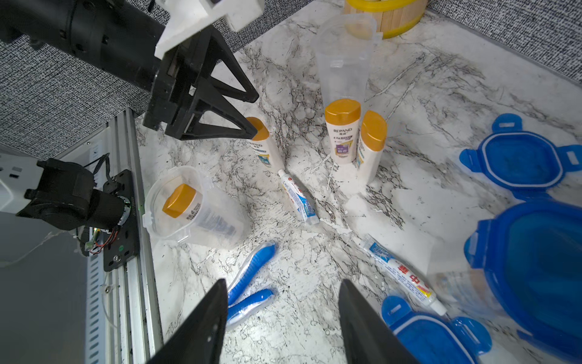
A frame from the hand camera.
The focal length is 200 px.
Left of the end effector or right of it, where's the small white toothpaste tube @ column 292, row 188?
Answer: right
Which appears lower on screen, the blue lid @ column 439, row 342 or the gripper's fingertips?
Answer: the blue lid @ column 439, row 342
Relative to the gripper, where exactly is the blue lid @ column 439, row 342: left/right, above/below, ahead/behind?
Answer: right 0.17 m, down 0.17 m and forward 0.07 m
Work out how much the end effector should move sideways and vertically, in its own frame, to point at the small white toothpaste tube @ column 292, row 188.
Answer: right 0.01 m and down 0.08 m
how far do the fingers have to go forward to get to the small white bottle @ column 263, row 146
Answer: 0.22 m
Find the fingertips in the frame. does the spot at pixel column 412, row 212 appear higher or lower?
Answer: higher
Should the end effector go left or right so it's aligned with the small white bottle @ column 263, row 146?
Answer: left
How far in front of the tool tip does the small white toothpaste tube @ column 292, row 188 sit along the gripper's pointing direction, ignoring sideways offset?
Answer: 0.23 m
